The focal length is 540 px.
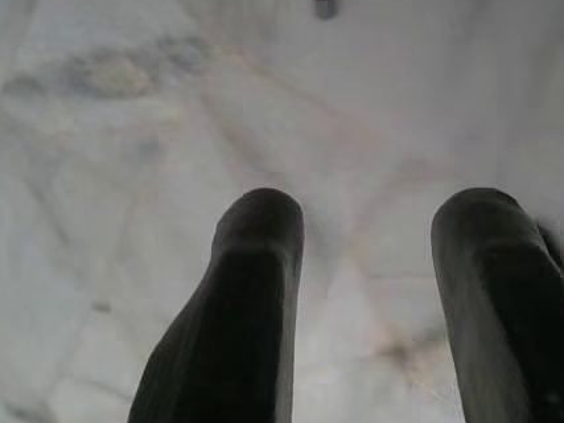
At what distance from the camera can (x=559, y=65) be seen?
0.552 m

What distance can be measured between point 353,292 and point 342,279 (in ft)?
0.068

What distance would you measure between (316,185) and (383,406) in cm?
28.4

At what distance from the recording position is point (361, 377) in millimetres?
679

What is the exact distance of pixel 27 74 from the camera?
2.819ft

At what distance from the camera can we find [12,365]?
0.923 metres

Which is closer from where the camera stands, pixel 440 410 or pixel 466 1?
pixel 466 1

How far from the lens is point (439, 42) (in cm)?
59.7

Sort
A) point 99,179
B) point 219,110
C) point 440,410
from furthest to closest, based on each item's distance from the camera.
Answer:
point 99,179 → point 219,110 → point 440,410

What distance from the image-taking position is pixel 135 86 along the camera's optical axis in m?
0.767

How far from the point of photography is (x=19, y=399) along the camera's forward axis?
3.032 feet

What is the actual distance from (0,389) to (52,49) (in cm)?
55.0

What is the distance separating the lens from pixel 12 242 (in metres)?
0.901

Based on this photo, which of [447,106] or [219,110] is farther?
[219,110]

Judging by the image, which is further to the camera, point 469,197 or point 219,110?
point 219,110

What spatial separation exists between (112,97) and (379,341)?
0.495 metres

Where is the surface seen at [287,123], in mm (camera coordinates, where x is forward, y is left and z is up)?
(678, -7, 110)

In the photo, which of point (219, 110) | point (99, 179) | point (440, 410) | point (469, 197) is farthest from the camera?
point (99, 179)

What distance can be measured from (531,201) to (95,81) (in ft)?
1.996

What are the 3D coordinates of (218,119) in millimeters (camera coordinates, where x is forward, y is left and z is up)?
(716, 81, 120)

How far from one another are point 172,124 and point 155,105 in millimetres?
39

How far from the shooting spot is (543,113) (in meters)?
0.563

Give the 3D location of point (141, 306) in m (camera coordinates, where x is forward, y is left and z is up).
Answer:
(0.807, 0.198, -0.134)
